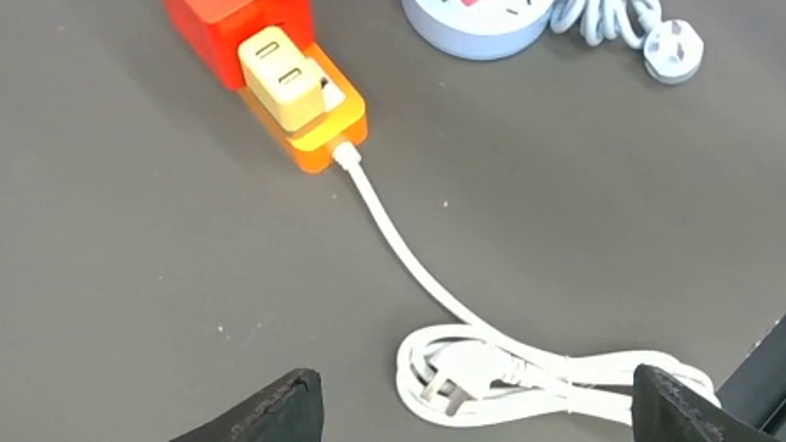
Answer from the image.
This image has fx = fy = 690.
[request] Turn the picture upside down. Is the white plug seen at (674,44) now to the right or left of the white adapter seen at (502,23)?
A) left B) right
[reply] A
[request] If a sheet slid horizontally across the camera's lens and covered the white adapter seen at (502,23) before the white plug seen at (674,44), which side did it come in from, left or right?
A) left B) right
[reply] A
